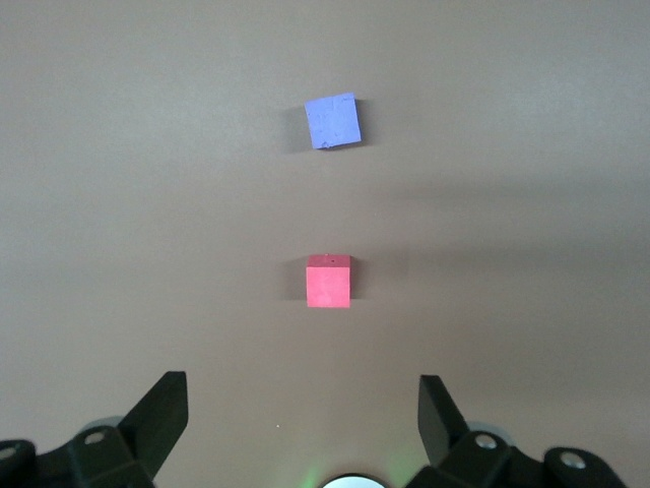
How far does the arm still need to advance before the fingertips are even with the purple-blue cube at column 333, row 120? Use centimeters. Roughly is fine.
Approximately 34 cm
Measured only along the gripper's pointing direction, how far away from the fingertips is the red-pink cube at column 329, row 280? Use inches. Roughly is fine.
Approximately 15 in
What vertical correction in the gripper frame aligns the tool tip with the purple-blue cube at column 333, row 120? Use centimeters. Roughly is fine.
Up: 19 cm
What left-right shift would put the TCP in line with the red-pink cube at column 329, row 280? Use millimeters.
Right: 12 mm
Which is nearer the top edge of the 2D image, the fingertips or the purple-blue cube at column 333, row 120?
The purple-blue cube at column 333, row 120
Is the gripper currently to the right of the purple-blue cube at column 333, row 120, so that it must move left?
No
